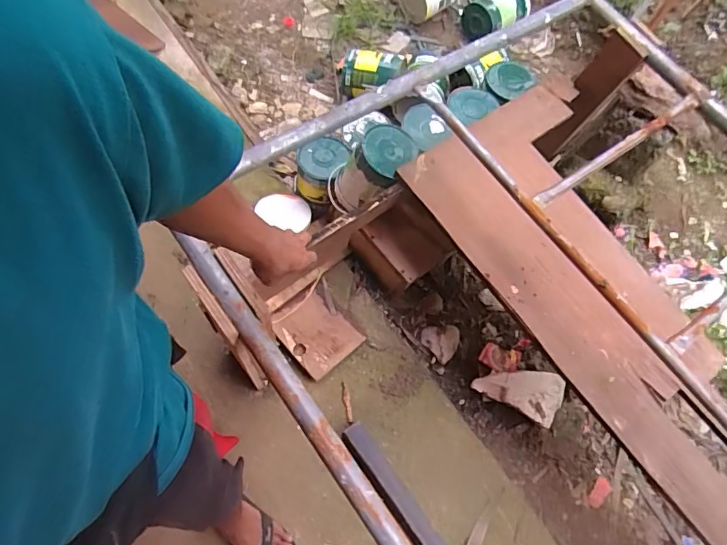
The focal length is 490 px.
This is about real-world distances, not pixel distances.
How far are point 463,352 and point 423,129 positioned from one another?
2.268 feet

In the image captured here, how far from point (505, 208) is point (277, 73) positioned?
111.1cm

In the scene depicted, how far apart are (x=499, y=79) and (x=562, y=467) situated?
1.21 m

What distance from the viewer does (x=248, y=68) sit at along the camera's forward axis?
1.87 meters

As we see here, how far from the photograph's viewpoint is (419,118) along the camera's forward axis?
1417 mm

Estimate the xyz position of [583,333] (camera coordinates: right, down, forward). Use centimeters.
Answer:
(52.3, 14.5, 117.6)

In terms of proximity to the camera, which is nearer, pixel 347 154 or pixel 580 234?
pixel 580 234

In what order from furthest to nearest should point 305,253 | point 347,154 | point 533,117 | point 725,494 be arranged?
point 347,154 > point 533,117 > point 725,494 > point 305,253

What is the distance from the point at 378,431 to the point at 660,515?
0.86 m

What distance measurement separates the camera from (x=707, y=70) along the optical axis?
1.90 meters

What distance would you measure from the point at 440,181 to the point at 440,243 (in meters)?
0.27

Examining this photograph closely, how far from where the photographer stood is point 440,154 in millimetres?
1284

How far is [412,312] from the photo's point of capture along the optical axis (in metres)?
1.54

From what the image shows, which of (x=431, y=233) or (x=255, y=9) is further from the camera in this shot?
(x=255, y=9)

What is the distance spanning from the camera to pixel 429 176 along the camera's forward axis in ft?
4.10

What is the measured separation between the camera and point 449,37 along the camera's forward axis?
1953 mm

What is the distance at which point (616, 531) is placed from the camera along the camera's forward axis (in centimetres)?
142.7

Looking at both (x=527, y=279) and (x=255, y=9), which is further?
(x=255, y=9)

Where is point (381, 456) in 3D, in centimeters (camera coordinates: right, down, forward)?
(5.0, 50.1, 134.5)

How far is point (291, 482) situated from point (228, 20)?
1.70 metres

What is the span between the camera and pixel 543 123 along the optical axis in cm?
133.3

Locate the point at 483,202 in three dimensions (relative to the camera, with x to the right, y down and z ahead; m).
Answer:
(0.305, -0.178, 1.260)

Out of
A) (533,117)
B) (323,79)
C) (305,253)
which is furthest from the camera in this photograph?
(323,79)
